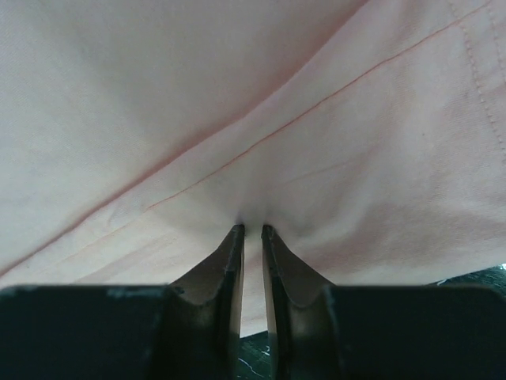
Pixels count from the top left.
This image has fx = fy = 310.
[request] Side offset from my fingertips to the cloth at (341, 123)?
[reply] 3.3 centimeters to the right or so.
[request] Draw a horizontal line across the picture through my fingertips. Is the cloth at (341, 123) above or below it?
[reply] In the picture, the cloth at (341, 123) is above the fingertips.
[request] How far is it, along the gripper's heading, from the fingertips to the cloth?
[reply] Looks like 1.1 centimeters.
